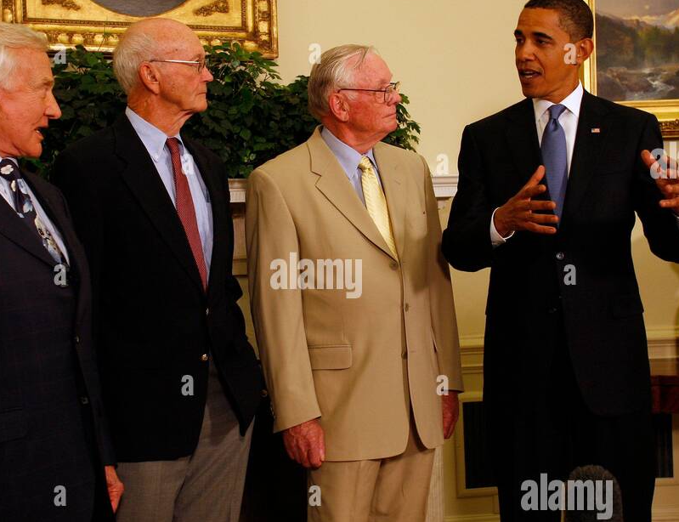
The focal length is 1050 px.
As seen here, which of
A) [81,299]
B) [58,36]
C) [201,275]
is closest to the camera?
[81,299]

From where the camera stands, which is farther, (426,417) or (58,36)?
(58,36)

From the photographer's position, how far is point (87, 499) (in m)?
2.21

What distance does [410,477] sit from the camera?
2938 millimetres

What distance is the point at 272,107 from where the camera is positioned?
4.04 m

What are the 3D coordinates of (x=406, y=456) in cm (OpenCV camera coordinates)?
(19, 55, 294)

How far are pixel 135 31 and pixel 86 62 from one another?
3.96 ft

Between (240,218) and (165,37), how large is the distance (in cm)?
139

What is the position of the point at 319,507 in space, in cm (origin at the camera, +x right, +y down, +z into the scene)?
(-6, 68, 285)

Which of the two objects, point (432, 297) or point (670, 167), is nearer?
point (670, 167)

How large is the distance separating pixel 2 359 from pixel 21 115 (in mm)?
545

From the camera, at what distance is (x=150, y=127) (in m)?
2.79

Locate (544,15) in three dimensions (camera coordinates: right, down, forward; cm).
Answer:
(55, -65, 284)

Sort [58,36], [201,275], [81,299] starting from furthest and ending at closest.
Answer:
[58,36] > [201,275] > [81,299]

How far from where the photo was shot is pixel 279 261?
2.86 metres

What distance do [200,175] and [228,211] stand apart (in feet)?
0.41

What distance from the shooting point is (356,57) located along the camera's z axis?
295cm

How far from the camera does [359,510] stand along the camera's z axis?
2.87 m

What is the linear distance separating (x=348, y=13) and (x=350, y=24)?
49 mm

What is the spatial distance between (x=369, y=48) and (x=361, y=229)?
1.71ft

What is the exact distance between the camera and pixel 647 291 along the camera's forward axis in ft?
15.9

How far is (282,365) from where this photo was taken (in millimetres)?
2791
